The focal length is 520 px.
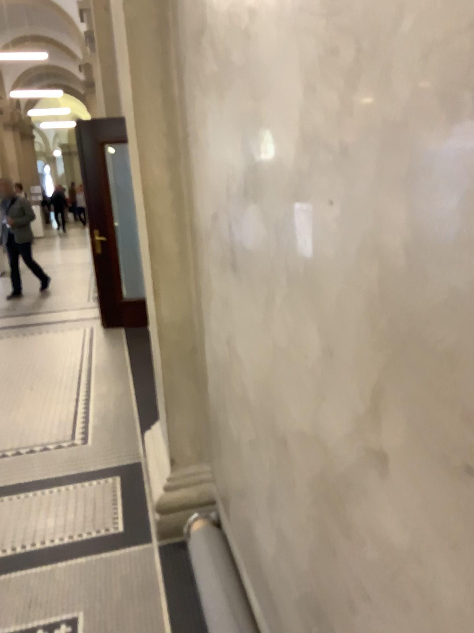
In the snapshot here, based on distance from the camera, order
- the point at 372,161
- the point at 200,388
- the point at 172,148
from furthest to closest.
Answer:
the point at 200,388
the point at 172,148
the point at 372,161

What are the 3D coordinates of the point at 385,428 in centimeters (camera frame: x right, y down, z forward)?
(19, 15, 69)

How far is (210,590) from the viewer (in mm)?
1827

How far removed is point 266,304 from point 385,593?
23.8 inches

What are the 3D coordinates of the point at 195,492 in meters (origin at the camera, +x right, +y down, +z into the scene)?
(-0.19, 0.78, 2.30)

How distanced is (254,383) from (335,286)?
59 cm

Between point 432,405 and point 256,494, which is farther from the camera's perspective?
point 256,494

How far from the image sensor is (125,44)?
1926 mm

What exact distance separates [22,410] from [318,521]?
326cm

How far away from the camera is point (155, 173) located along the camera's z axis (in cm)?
203

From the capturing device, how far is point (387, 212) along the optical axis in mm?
625

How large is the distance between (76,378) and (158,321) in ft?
8.05

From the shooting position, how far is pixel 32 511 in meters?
2.55

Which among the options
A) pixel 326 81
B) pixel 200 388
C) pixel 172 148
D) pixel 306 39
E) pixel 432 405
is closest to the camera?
pixel 432 405

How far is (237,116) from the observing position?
121 cm

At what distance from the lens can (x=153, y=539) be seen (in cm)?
228

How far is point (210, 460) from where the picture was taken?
2236 mm

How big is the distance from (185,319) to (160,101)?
0.85 m

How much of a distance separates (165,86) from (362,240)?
5.09ft

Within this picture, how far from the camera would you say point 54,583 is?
2.08m

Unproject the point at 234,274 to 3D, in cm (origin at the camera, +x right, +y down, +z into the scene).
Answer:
(-1, -11, 140)

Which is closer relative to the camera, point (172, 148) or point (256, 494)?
point (256, 494)

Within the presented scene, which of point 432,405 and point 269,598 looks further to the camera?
point 269,598
